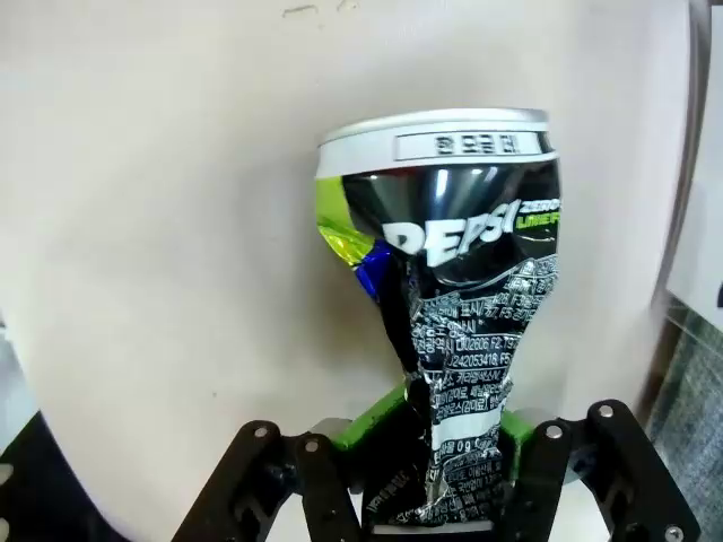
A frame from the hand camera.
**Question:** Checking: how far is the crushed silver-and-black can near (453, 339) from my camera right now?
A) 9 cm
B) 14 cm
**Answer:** A) 9 cm

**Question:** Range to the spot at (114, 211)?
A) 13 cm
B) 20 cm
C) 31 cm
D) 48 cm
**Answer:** A) 13 cm

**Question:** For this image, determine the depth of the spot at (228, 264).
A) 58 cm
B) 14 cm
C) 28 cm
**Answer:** B) 14 cm

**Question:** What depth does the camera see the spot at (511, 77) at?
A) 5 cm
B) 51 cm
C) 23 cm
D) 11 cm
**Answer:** D) 11 cm

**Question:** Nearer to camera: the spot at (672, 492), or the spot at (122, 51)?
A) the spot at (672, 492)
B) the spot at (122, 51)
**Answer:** A) the spot at (672, 492)

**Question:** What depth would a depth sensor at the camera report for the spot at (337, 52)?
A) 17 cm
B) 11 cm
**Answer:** B) 11 cm

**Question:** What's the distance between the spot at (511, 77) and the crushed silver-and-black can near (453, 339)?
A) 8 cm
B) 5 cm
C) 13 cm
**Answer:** A) 8 cm

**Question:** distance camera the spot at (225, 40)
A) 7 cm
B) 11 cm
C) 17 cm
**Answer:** B) 11 cm

